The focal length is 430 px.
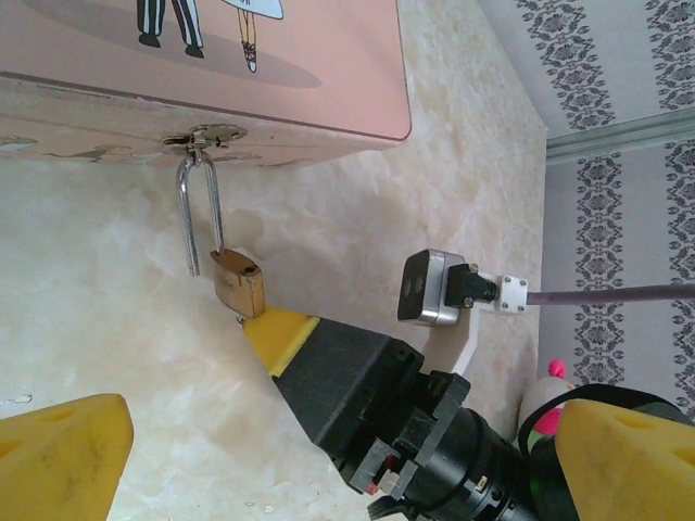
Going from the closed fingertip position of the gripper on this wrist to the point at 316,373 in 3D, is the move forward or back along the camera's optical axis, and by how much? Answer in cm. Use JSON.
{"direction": "forward", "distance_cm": 10.1}

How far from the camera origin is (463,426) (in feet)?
0.699

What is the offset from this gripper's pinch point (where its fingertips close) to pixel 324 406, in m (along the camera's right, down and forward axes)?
(-0.008, 0.030, 0.098)

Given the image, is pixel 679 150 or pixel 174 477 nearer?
pixel 174 477

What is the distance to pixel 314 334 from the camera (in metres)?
0.199

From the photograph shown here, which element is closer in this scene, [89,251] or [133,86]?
[133,86]

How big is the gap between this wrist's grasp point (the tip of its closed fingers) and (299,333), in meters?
0.105

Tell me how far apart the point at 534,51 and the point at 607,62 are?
0.363 feet

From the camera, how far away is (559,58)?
638 millimetres

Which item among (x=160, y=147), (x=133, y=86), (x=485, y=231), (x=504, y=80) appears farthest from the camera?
(x=504, y=80)

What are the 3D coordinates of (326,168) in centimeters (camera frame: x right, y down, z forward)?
(-1.0, -6.9, 31.1)

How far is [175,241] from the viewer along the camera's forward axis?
0.717ft

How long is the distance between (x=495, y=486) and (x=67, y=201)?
0.237 meters

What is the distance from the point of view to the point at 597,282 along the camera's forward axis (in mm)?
722

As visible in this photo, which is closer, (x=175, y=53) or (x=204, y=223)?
(x=175, y=53)

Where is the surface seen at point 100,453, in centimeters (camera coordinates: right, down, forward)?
(-4.8, 3.8, 8.4)

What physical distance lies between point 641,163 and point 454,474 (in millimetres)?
764

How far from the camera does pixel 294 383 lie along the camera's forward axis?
19.3 centimetres

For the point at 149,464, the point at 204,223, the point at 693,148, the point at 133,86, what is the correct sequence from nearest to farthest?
the point at 133,86 → the point at 149,464 → the point at 204,223 → the point at 693,148

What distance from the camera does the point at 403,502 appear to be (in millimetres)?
215

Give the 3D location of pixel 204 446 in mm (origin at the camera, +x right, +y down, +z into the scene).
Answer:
(-72, 97, 225)

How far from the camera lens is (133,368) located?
19.9 centimetres

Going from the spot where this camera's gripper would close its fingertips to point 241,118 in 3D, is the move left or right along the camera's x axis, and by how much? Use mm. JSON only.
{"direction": "left", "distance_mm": 35}

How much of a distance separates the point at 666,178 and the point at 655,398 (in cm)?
69.0

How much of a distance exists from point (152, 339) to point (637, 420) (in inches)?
7.68

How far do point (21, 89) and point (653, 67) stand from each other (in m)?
0.796

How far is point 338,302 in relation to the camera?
314 millimetres
